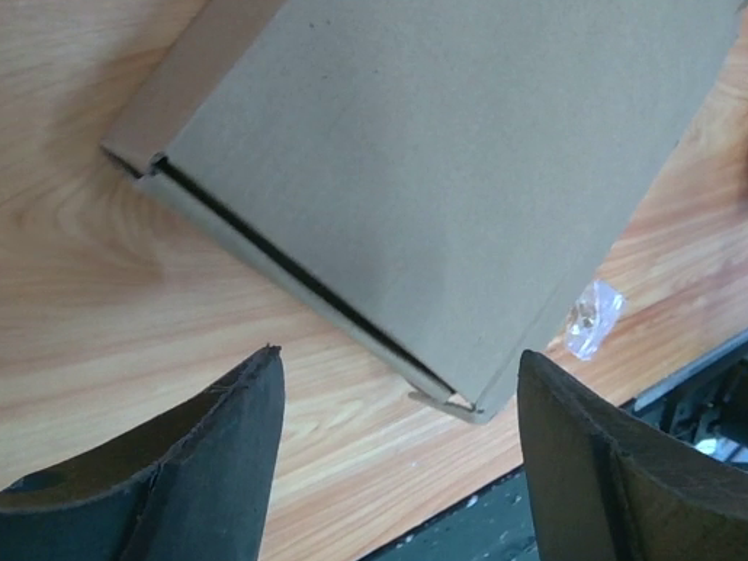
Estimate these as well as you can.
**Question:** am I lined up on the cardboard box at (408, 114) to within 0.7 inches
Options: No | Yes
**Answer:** No

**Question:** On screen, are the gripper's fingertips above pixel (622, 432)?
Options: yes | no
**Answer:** yes

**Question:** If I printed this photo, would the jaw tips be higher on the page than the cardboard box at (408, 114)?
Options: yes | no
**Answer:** no

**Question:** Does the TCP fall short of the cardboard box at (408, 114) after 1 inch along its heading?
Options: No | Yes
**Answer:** Yes

